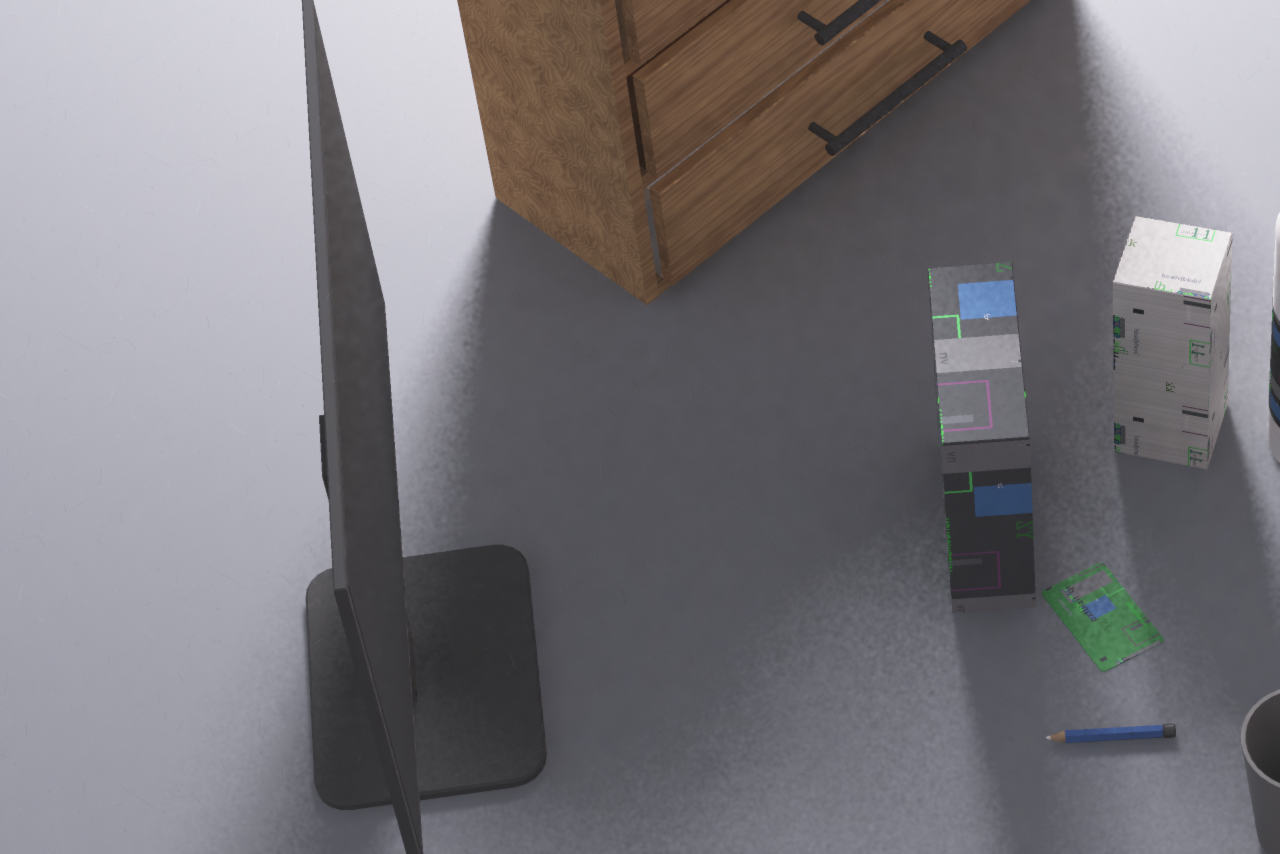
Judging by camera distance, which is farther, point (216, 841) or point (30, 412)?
point (30, 412)

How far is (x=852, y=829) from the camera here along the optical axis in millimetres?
2637

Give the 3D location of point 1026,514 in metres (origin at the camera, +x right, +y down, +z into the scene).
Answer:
(0.276, 0.063, 2.658)

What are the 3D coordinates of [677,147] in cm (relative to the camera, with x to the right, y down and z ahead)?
(2.9, -21.5, 286.5)

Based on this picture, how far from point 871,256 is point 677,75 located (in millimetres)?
263

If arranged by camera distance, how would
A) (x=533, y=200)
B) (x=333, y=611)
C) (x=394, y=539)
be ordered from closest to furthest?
(x=394, y=539)
(x=333, y=611)
(x=533, y=200)

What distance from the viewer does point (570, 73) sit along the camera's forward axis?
2824 millimetres

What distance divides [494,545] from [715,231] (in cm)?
33.3

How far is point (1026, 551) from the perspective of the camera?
105.94 inches

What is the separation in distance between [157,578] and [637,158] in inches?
19.24

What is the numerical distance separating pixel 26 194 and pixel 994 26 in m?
0.824

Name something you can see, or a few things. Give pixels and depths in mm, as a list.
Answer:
- card (1102, 616): 2731 mm
- box (983, 437): 2595 mm

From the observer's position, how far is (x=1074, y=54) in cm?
310.2

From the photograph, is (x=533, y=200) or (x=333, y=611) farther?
(x=533, y=200)

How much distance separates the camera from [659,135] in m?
2.840

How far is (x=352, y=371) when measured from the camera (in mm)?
2480

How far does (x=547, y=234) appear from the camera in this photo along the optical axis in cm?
303.4

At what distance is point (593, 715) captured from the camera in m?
2.723
